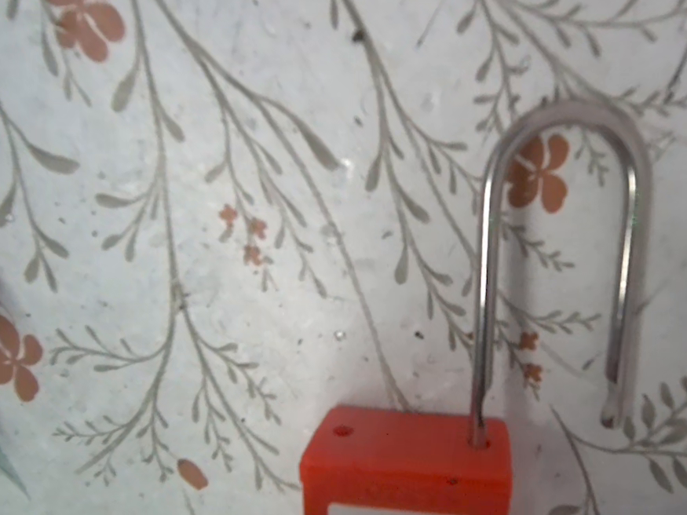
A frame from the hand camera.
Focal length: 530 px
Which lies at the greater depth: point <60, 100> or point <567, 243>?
Point <60, 100>
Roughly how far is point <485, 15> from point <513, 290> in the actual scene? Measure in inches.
1.8 inches
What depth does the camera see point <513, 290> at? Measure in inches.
3.9 inches
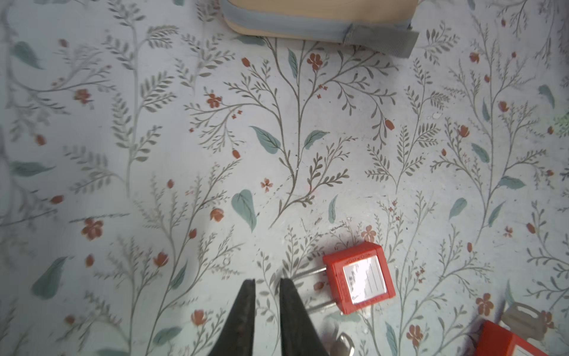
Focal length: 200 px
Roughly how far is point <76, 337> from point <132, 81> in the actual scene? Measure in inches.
7.9 inches
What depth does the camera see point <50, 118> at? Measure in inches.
6.8 inches
